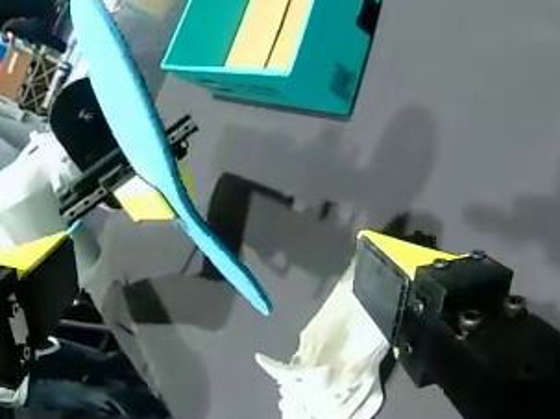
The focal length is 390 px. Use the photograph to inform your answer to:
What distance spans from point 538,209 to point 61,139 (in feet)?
1.521

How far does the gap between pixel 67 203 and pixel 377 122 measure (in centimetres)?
40.3

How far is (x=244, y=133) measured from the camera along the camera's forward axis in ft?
2.323

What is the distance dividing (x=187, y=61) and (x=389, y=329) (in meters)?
0.741

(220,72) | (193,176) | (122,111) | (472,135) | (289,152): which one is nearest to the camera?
(122,111)

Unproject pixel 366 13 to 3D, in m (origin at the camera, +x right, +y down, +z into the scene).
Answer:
(0.139, -0.281, 0.521)

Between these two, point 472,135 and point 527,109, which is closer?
point 527,109

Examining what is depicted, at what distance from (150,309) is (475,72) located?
2.391 feet

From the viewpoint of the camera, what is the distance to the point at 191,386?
2.133 feet

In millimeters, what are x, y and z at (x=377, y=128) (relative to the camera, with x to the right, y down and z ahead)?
(135, -105, 518)

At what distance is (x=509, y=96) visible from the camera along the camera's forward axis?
1.286 ft

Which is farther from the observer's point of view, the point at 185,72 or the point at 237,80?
the point at 185,72

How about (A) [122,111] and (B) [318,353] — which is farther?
(B) [318,353]

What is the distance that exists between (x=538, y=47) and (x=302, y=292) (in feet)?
1.448

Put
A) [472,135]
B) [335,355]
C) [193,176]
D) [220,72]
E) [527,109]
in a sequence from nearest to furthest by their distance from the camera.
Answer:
1. [527,109]
2. [472,135]
3. [335,355]
4. [220,72]
5. [193,176]

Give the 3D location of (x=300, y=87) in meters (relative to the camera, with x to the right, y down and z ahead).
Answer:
(0.028, -0.158, 0.494)

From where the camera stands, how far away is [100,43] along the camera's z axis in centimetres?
16.1

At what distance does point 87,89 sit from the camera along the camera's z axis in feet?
0.902

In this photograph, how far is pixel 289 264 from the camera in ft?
1.898

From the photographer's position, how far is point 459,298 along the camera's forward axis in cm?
8.1

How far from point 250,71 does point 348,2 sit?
0.172 m

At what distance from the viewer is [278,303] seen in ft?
1.888

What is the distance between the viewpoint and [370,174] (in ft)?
1.690
